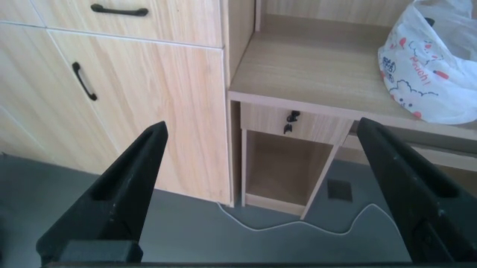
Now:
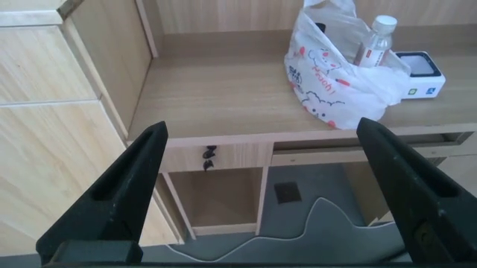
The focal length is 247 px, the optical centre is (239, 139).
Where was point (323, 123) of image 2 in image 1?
[408, 113]
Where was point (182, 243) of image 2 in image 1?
[232, 206]
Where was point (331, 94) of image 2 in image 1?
[425, 84]
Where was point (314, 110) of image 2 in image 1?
[401, 100]
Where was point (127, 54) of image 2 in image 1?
[242, 20]
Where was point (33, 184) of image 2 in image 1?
[143, 114]
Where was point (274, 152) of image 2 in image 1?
[350, 133]
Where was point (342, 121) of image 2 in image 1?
[430, 113]
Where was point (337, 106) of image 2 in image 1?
[428, 96]
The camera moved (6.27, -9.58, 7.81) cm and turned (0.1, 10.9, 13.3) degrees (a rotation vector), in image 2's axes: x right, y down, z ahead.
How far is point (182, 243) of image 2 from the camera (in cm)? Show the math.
In image 1: (232, 206)
Lens distortion: small
Corrected for the turn = (232, 206) rotated by (-0.1, -10.9, -13.3) degrees = (201, 213)
Disparity in y = 213 − 243 = -30 px
Pixels from centre = 213 − 139 = 74 px
Depth = (focal length × move down − pixels from centre × move ahead) / disparity = (247 × (-9.58) − 74 × 7.81) / (-30) = (-2366.26 − 577.94) / (-30) = -2944.2 / (-30) = 98.1 cm
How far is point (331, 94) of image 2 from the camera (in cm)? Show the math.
In image 1: (425, 84)
Lens distortion: small
Corrected for the turn = (425, 84) rotated by (-0.1, -10.9, -13.3) degrees = (345, 58)
Disparity in y = 58 − 94 = -36 px
Pixels from centre = 58 − 139 = -81 px
Depth = (focal length × move down − pixels from centre × move ahead) / disparity = (247 × (-9.58) − (-81) × 7.81) / (-36) = (-2366.26 − (-632.61)) / (-36) = -1733.65 / (-36) = 48.2 cm
